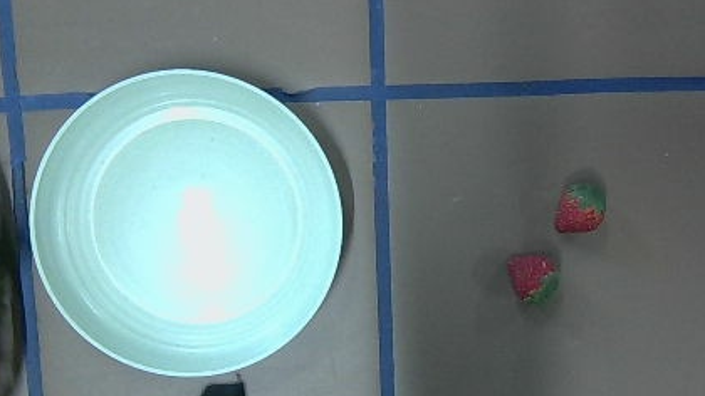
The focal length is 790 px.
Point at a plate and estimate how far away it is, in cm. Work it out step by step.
Pixel: (187, 208)
Edge pixels: (31, 222), (341, 222)
Size in the image = 341 − 31 = 310 px
Actual size ≈ 19.4 cm
Depth = focal length × actual size ÷ size in the image = 790 × 19.4 ÷ 310 = 49.4 cm
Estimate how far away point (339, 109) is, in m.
0.524
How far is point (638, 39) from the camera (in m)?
0.532
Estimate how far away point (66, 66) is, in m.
0.509
